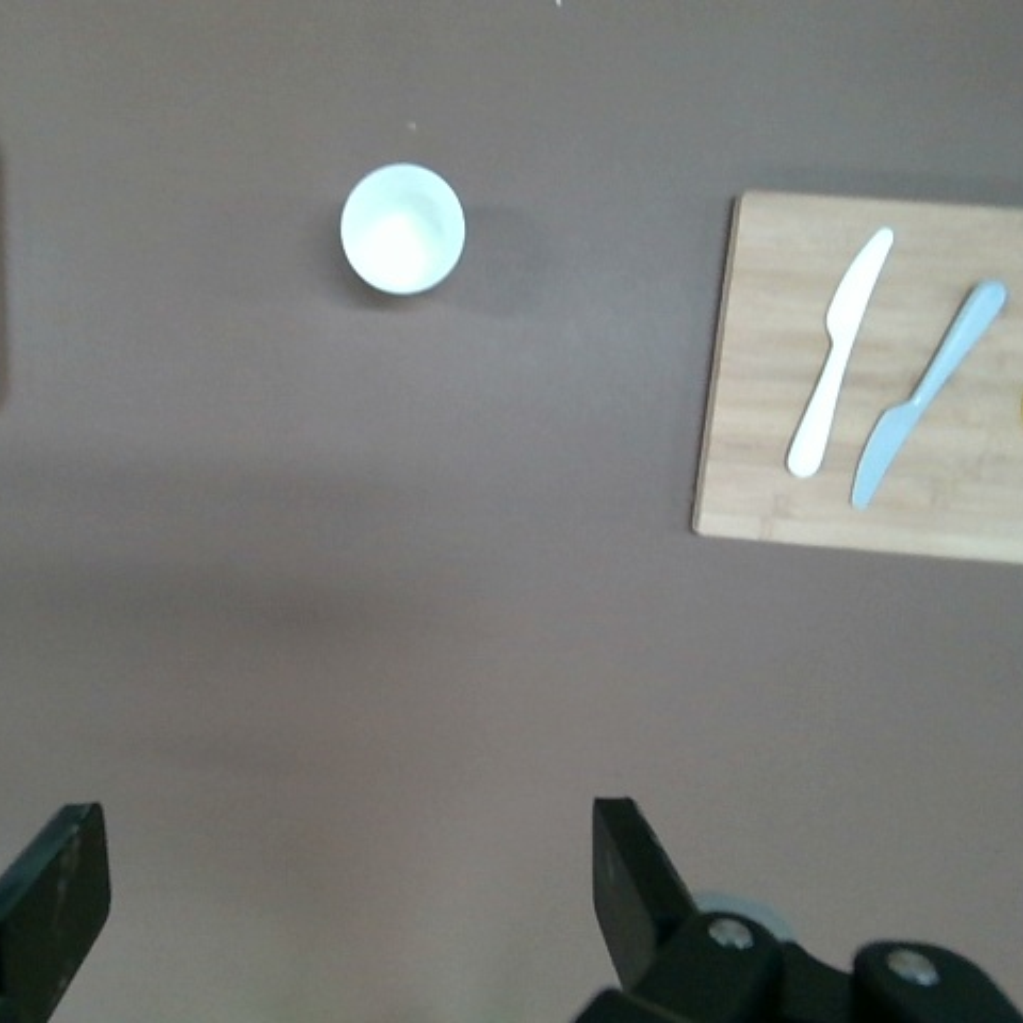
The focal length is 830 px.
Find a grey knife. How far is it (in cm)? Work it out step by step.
Position in the image: (983, 303)
Edge pixels: (852, 492), (995, 283)
Size in the image = sqrt((995 - 852)^2 + (492 - 283)^2) = 253 px
Actual size: about 16.5 cm
Distance from the camera = focal length * actual size / size in the image = 830 * 16.5 / 253 = 54.1 cm
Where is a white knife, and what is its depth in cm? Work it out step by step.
Position in the image: (851, 299)
Edge pixels: (796, 473), (872, 238)
Size in the image = sqrt((872 - 796)^2 + (473 - 238)^2) = 247 px
Actual size: about 16.6 cm
Distance from the camera = focal length * actual size / size in the image = 830 * 16.6 / 247 = 55.8 cm
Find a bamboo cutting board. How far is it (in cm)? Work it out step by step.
Position in the image: (975, 489)
Edge pixels: (886, 550), (909, 203)
Size in the image = sqrt((909 - 886)^2 + (550 - 203)^2) = 348 px
Actual size: about 23.8 cm
Distance from the camera = focal length * actual size / size in the image = 830 * 23.8 / 348 = 56.8 cm
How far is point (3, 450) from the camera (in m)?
0.63
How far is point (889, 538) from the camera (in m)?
0.59
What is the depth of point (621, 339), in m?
0.59
